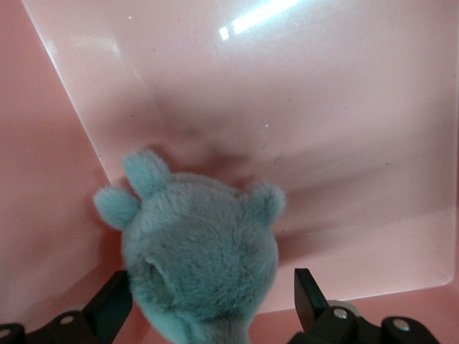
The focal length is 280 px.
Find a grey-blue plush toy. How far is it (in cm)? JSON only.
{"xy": [201, 251], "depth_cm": 13.2}
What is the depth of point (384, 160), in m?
0.172
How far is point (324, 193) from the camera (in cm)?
18.4
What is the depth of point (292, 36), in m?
0.148
